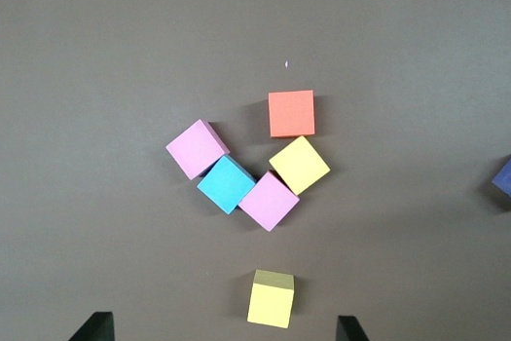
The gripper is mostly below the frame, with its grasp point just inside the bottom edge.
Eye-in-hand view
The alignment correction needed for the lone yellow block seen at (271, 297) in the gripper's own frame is 41mm to the right and 122mm down.
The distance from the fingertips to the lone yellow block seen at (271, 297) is 390mm.
